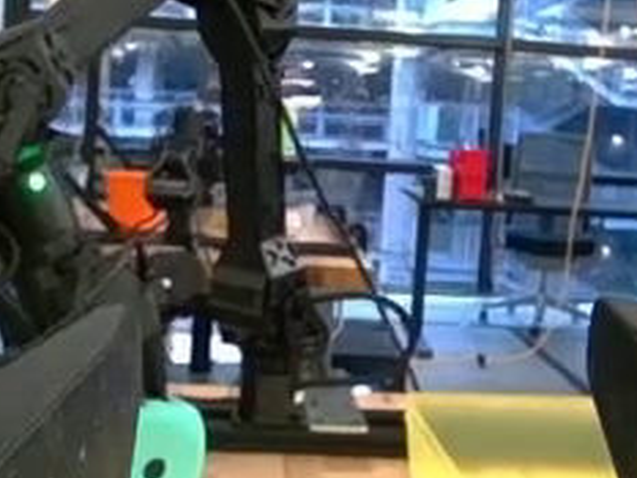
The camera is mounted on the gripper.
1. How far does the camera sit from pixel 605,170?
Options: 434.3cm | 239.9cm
434.3cm
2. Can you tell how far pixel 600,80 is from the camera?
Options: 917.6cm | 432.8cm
432.8cm
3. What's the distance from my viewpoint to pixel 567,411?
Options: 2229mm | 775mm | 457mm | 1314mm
775mm
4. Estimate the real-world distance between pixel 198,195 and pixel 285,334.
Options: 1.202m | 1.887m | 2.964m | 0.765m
1.202m
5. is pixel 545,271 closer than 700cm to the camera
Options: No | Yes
Yes
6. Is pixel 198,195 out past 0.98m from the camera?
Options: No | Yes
Yes
